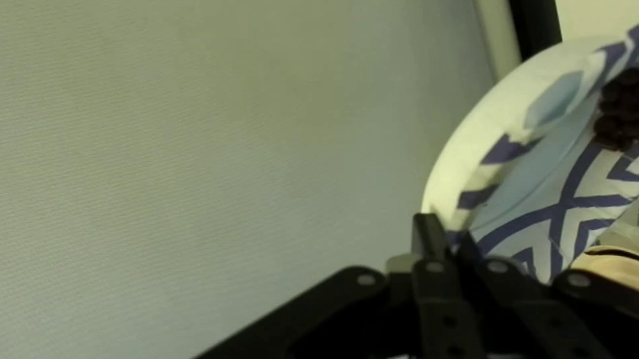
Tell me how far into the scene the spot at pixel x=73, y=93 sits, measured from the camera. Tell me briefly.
13.1 inches, roughly.
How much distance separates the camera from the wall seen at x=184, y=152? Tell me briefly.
About 14.7 inches.
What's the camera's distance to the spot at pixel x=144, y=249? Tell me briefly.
The camera is 14.5 inches from the spot at pixel x=144, y=249.
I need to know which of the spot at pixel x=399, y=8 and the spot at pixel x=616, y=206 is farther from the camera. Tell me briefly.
I think the spot at pixel x=399, y=8.
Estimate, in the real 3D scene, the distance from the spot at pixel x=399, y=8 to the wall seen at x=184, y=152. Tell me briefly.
Approximately 9.0 inches.
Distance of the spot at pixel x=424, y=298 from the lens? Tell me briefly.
That's 4.1 inches.
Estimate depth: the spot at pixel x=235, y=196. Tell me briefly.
Somewhere near 15.6 inches.
